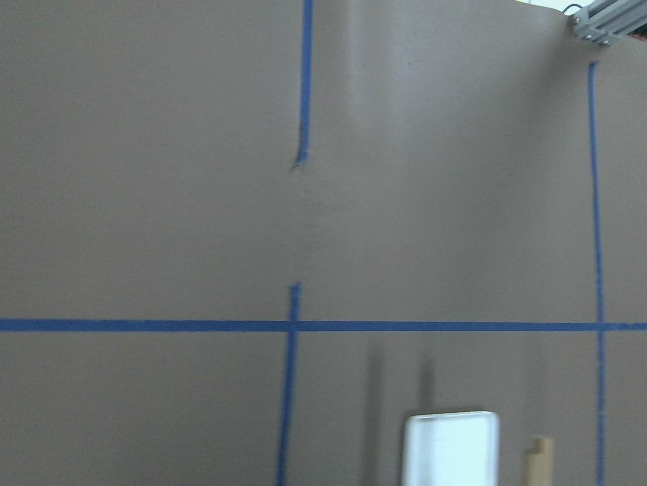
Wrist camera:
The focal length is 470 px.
- Compute the depth of point (459, 72) in camera coordinates. No need to be exact.
- About 549 mm from the camera.
- Estimate how far point (337, 417) lies from point (159, 464) in the physical scene. No need to be exact.
- They're about 165 mm apart.
- Need the camera-distance difference: point (455, 285) minus point (337, 417). No need to be exact.
- 72 mm, approximately.
- Which is nearer to the camera, would you say: point (482, 184) or point (159, 464)?
- Point (159, 464) is closer to the camera.
- Depth of point (381, 266) from the viewer? No need to be exact.
- The camera is 492 mm from point (381, 266).
- Need depth of point (102, 177) from the camera. No need to be exact.
- Close to 388 mm.
